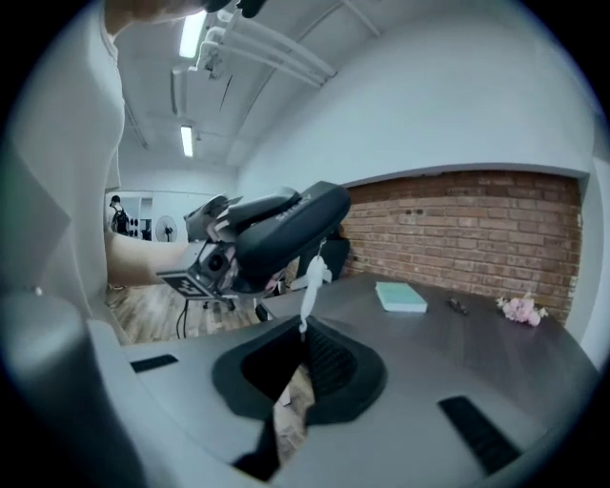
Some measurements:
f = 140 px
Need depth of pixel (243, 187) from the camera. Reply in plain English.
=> The z-distance from the camera to pixel (243, 187) is 3247 millimeters.
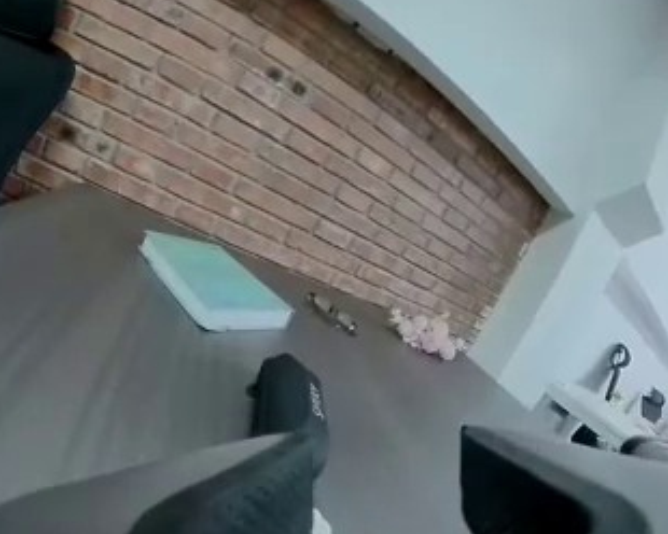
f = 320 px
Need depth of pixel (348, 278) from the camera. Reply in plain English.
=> The z-distance from the camera to pixel (348, 278) is 986 millimeters.
